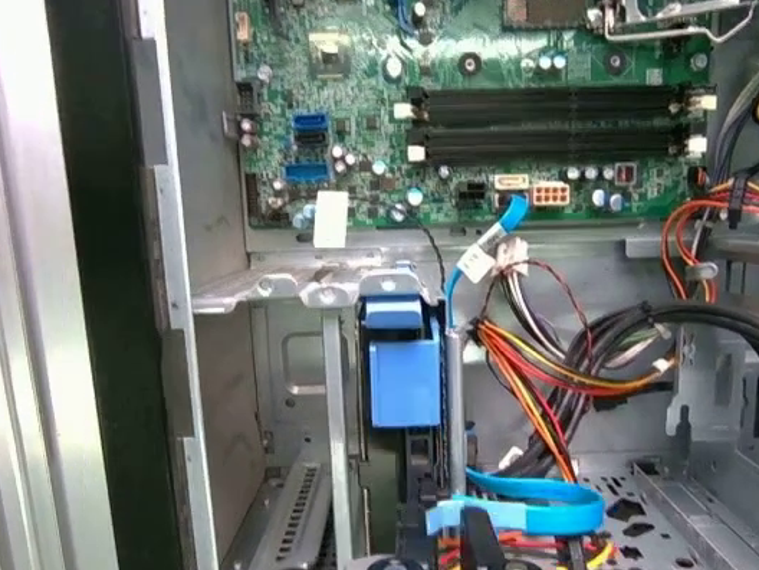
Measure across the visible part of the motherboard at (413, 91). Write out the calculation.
True size ≈ 23.4 cm
Edge pixels: (238, 95), (705, 86)
Size in pixels = √((705 − 238)² + (95 − 86)²) = 467 px
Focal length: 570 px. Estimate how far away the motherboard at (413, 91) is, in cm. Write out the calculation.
Distance = focal length × true size / size in pixels = 570 × 23.4 / 467 = 28.6 cm
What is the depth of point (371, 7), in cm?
28.4
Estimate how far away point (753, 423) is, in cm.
32.9
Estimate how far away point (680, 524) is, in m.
0.272
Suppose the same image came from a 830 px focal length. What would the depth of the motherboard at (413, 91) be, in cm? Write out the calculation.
Distance = focal length × true size / size in pixels = 830 × 23.4 / 467 = 41.6 cm
